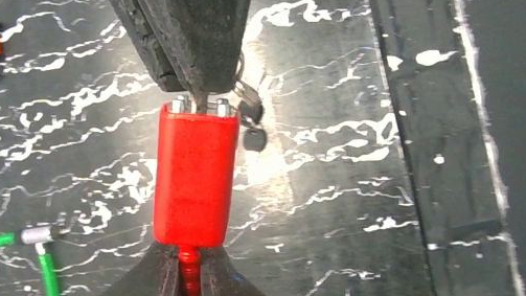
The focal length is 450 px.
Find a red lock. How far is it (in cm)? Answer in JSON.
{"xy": [197, 135], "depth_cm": 9.8}
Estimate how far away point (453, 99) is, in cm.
39.1
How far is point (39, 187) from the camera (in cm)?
54.1
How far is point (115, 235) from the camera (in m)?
0.510
